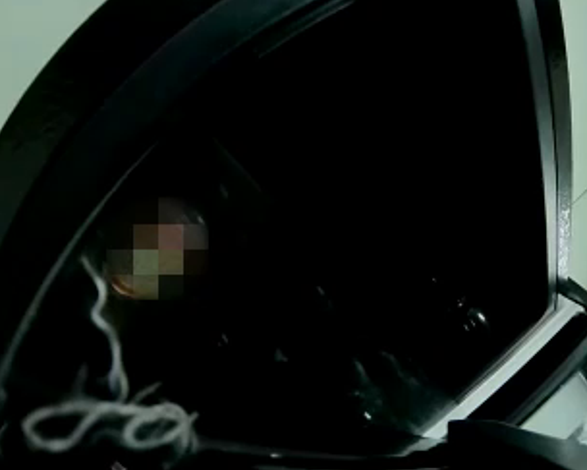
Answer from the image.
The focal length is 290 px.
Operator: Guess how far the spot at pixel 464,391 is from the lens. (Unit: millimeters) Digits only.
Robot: 241
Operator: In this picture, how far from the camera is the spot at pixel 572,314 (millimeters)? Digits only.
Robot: 199
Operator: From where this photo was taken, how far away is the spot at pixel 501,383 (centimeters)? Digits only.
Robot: 21.8
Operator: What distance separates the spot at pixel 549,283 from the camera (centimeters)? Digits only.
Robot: 18.5
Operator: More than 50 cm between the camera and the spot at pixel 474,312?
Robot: Nope.
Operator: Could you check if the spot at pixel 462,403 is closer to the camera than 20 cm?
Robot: Nope.
